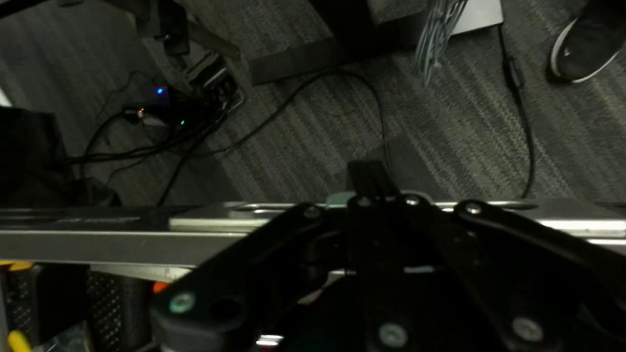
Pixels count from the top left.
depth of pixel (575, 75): 97 cm
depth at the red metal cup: No red metal cup in view
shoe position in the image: (586, 46)
